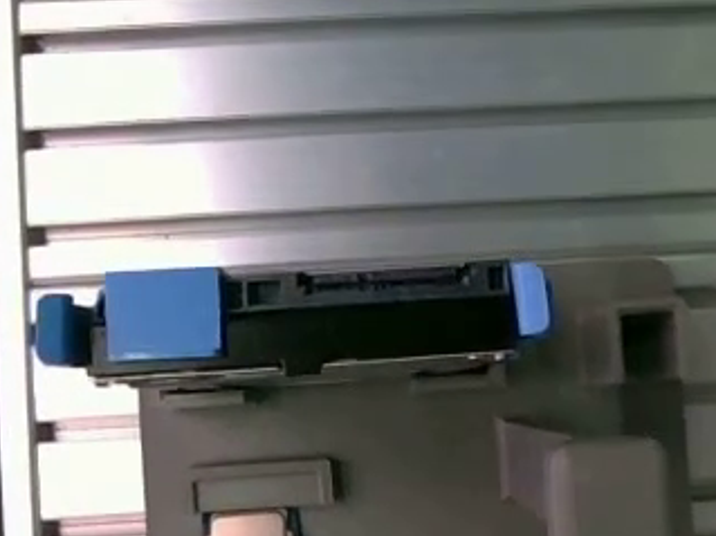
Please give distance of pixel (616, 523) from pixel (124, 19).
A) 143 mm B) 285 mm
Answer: B
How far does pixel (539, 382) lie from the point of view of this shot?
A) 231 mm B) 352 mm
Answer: B
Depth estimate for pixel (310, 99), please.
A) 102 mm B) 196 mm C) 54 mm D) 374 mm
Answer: D
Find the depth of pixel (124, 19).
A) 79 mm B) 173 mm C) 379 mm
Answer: C
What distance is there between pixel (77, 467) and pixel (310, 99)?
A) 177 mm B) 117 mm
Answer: A
